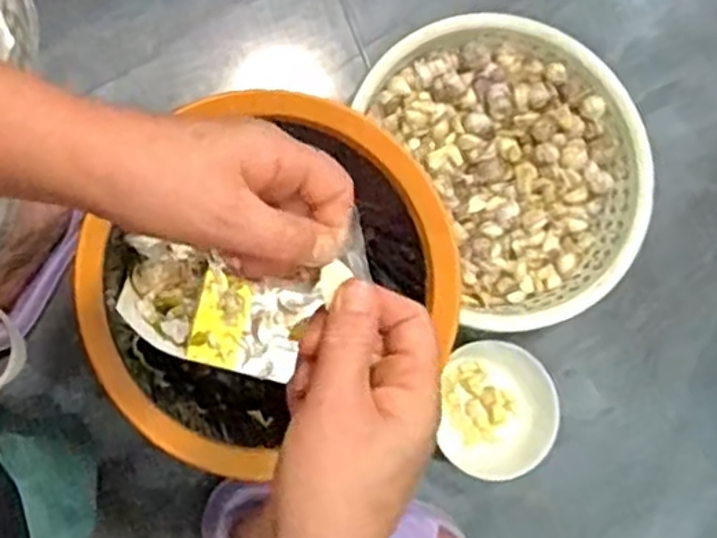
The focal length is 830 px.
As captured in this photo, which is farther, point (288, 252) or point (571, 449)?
point (571, 449)

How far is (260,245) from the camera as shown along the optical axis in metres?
0.349

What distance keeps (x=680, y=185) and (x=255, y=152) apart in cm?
71.3

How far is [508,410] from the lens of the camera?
2.846ft

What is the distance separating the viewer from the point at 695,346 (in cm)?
92.8

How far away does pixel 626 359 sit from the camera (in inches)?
36.08

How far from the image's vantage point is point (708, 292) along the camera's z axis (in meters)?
0.938

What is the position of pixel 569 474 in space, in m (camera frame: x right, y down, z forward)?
(0.202, 0.199, 0.902)

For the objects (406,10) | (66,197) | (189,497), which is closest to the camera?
(66,197)

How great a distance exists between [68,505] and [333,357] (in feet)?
1.109

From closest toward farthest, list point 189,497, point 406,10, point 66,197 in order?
1. point 66,197
2. point 189,497
3. point 406,10

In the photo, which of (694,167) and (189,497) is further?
(694,167)

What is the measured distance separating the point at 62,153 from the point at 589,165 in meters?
0.616

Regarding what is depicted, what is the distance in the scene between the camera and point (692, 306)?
0.931m

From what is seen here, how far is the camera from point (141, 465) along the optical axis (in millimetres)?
810

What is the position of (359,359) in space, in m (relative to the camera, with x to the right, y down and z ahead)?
(-0.001, 0.036, 0.351)

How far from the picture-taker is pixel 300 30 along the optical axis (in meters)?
0.869

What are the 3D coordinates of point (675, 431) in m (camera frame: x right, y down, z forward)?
(0.308, 0.156, 0.916)

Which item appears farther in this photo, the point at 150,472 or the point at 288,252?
the point at 150,472

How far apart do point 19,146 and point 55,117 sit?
19mm

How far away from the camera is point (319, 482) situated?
0.338 m

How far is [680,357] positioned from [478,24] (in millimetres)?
400

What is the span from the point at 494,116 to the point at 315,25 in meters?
0.211
